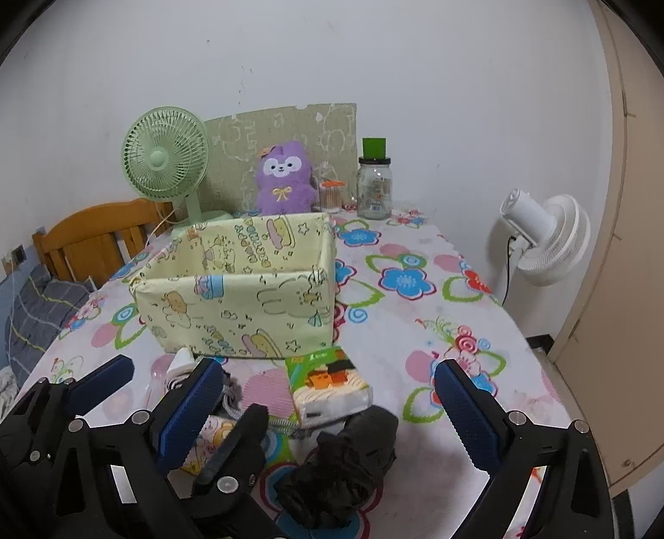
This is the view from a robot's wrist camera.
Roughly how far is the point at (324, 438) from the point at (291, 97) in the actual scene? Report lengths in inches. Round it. 28 inches
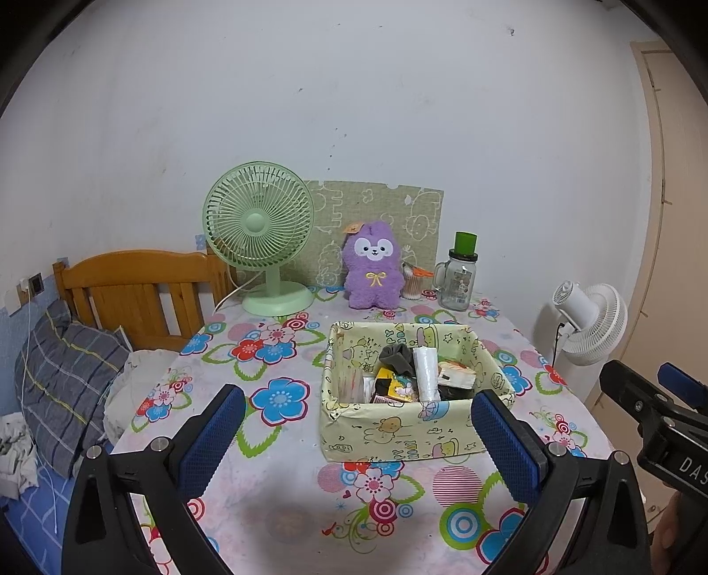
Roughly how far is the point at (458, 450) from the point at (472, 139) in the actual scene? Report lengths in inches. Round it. 29 inches
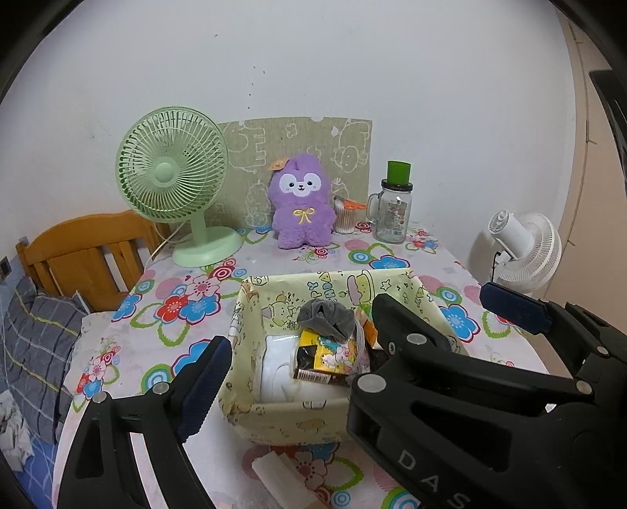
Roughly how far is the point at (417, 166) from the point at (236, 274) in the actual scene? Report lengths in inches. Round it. 21 inches
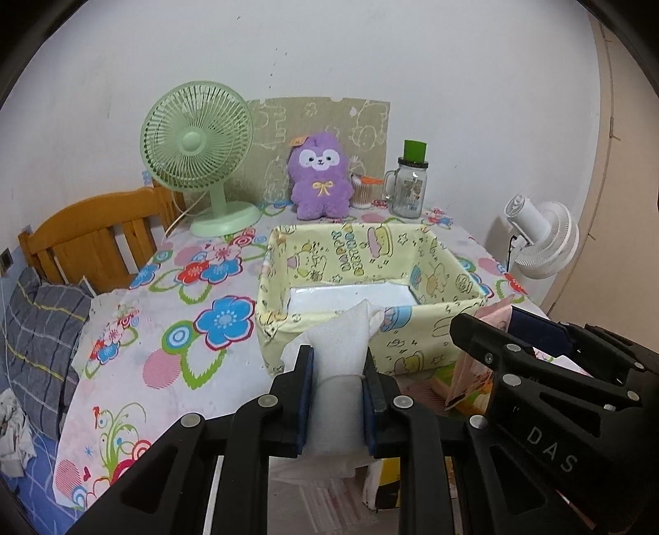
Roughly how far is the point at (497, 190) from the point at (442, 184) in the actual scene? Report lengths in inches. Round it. 9 inches
